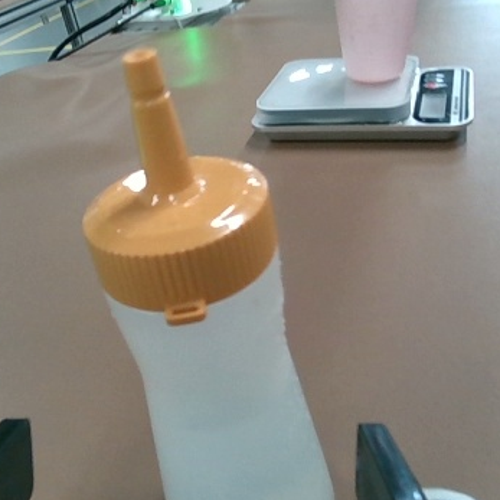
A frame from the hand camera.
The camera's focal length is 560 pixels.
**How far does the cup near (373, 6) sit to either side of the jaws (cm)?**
Looks like 13.4 cm to the right.

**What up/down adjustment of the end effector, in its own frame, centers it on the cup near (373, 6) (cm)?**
It's 21.7 cm up.

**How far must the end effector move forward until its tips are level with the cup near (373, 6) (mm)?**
Something like 345 mm.

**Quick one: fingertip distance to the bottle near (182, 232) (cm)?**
Close to 6.5 cm.

